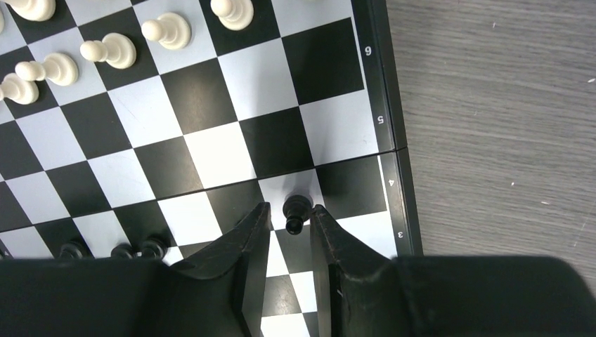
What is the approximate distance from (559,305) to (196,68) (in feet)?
0.494

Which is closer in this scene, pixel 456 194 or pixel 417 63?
pixel 417 63

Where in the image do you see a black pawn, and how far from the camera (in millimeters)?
(296,207), 157 millimeters

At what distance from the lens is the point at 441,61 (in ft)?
0.479

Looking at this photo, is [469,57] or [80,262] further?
[469,57]

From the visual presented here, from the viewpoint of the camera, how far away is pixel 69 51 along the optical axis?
0.491ft

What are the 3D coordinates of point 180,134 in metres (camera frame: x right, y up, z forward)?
(-0.059, 0.020, 0.159)

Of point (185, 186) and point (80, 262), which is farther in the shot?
point (185, 186)

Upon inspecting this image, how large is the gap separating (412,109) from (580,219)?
0.113m

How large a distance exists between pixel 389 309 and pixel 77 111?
7.29 inches

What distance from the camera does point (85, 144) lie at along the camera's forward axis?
0.169m

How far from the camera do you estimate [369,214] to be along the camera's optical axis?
0.535 ft

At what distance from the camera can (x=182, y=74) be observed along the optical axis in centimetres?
14.7

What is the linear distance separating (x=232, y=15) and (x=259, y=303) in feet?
0.380

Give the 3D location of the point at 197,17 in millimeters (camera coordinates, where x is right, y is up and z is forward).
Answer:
(-43, 70, 136)

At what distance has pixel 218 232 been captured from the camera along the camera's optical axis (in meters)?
0.179

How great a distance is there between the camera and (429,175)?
0.550ft

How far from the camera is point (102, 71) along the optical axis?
0.497 feet
